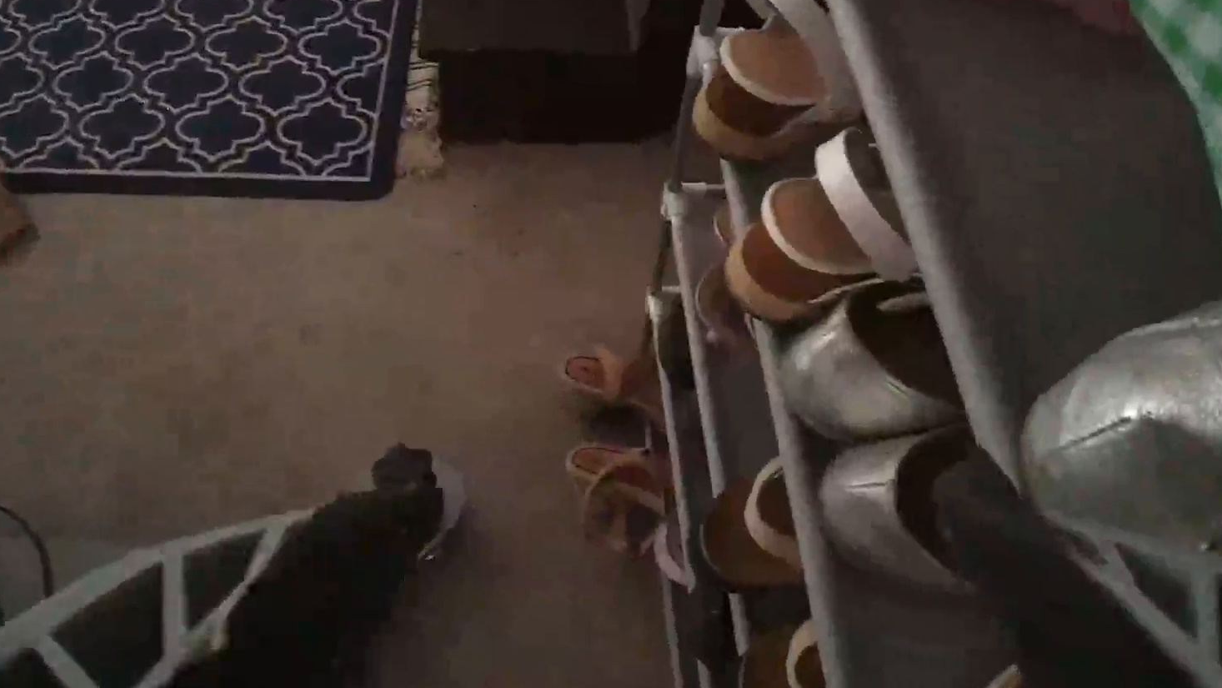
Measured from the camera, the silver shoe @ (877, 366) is 14.5 inches away.
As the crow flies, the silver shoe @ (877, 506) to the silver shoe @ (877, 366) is 2.5 inches.
